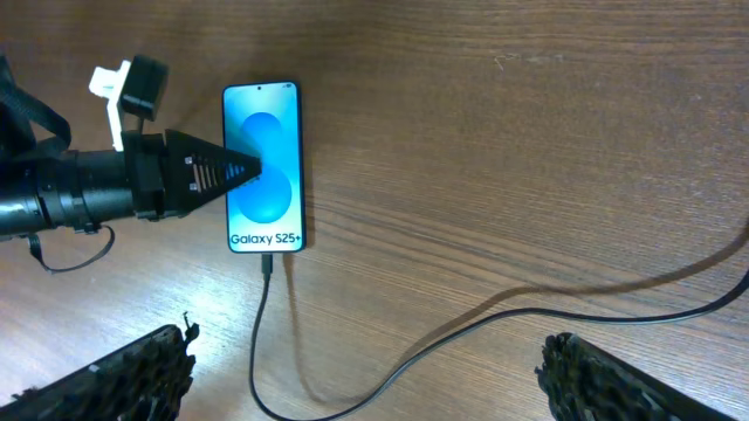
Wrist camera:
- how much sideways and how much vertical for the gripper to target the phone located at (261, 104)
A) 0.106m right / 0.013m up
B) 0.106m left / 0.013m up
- B
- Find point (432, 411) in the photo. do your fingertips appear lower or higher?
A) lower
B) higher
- B
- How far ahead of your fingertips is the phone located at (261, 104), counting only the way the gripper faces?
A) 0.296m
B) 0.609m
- A
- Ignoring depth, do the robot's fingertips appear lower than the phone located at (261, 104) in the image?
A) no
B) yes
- B
